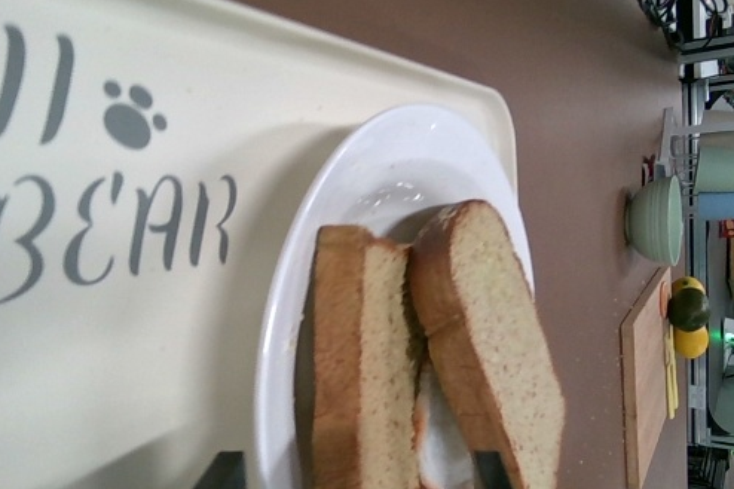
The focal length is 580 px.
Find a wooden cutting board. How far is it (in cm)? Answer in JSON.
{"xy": [644, 327], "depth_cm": 78.0}
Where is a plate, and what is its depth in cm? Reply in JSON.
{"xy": [415, 159], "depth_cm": 24.3}
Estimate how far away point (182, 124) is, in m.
0.18
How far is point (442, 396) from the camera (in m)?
0.24
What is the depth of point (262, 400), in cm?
15.7
